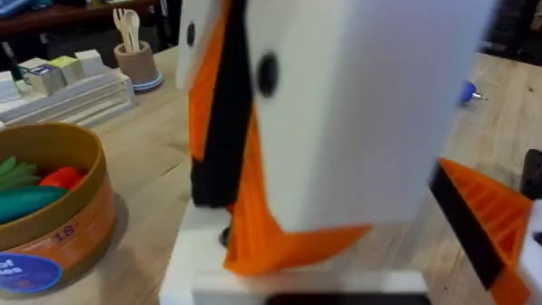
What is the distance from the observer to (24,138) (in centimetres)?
32.7

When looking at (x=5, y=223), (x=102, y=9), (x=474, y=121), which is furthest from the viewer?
(x=102, y=9)

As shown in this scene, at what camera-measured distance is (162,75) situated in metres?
0.61

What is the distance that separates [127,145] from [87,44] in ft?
9.73

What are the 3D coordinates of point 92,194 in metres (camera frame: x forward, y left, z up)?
(0.278, 0.150, -0.035)

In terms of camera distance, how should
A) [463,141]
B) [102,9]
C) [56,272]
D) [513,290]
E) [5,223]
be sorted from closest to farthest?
[513,290] < [5,223] < [56,272] < [463,141] < [102,9]

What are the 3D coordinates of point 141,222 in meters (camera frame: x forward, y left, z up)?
(0.358, 0.140, -0.076)

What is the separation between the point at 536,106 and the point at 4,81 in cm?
84.0

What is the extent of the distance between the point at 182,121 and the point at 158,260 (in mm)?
251

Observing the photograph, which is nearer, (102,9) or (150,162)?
(150,162)

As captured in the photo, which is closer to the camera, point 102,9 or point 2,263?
point 2,263

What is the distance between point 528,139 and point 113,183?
0.60 meters

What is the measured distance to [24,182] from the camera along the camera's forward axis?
1.032 ft

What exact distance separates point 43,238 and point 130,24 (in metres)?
0.43

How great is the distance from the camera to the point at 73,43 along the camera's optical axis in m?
2.91

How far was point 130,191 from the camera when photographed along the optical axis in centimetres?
39.4

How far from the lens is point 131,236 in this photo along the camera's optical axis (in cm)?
34.3

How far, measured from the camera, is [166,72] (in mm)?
650

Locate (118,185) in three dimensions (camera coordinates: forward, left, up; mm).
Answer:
(402, 185, -40)

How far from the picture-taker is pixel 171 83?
2.017ft

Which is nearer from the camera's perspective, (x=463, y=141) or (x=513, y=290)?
(x=513, y=290)

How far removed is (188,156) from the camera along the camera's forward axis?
0.45m

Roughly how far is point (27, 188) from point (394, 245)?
339 millimetres
